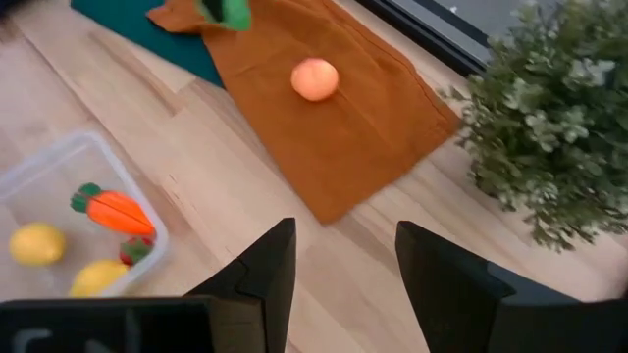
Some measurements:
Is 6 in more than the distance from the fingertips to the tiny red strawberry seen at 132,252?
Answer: No.
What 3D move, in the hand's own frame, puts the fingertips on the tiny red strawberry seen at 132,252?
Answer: 7.5 in to the left, 5.0 in down and 7.0 in forward.
